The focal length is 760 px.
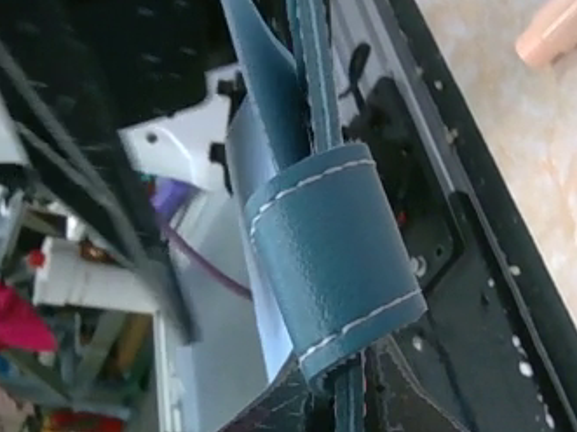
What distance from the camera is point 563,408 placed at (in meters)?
0.397

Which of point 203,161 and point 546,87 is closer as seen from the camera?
point 546,87

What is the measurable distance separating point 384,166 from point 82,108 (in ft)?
1.386

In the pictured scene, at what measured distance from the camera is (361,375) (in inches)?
4.25

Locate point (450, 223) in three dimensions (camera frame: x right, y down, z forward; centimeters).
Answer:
(11.2, 0.6, 50.9)

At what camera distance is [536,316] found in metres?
0.430

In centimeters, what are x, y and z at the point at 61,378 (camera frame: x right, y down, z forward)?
(-108.8, 79.6, 378.9)

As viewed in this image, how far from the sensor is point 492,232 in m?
0.483

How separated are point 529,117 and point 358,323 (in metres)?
0.401

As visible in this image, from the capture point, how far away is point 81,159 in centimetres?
19.0

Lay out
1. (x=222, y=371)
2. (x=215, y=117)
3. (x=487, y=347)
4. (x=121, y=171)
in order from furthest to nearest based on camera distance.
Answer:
(x=222, y=371), (x=215, y=117), (x=487, y=347), (x=121, y=171)

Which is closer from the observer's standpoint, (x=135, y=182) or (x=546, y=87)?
(x=135, y=182)

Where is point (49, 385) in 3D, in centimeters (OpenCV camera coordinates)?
(-112.5, 81.4, 371.9)

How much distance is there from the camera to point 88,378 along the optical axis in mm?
3807

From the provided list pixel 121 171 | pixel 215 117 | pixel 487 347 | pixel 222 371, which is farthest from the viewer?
pixel 222 371

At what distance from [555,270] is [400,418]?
0.356m

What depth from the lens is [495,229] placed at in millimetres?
479

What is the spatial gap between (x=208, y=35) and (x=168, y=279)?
7.3 cm

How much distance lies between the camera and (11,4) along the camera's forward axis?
0.571 ft

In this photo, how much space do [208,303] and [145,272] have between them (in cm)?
71.1

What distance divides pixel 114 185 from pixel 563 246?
12.04 inches

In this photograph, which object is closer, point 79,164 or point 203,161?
point 79,164

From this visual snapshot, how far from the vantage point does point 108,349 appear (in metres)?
3.686
